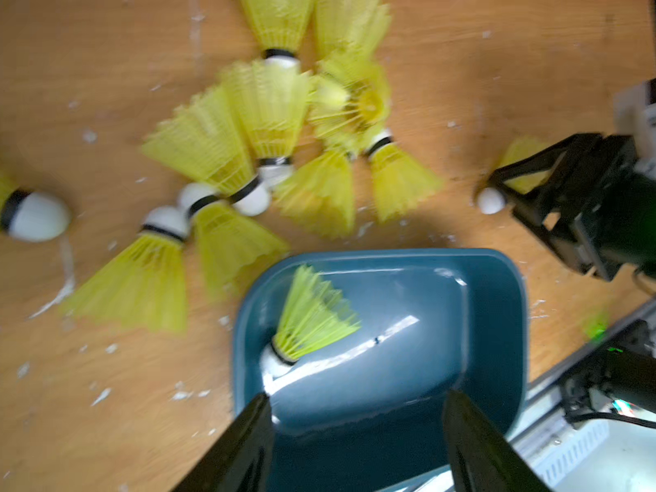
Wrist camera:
pixel [371, 320] camera depth:
263mm
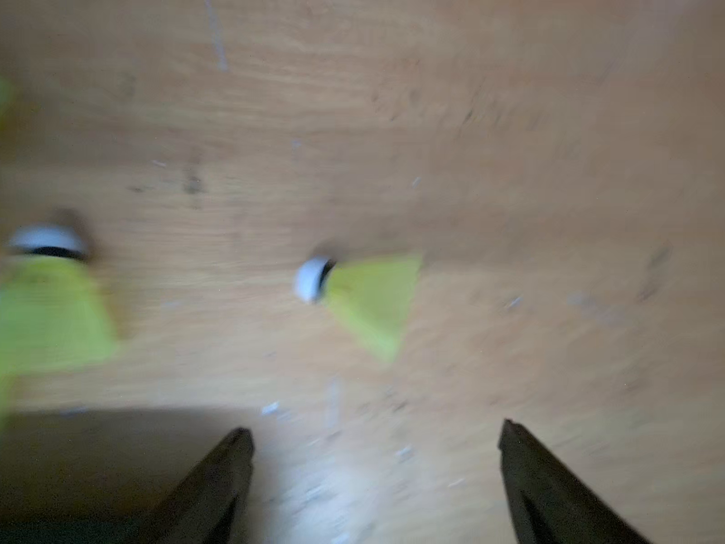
pixel [140, 411] camera depth:
198mm
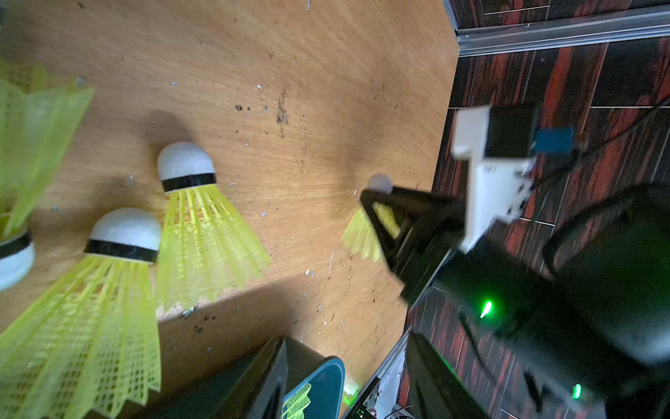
pixel [414, 387] camera depth:
71mm
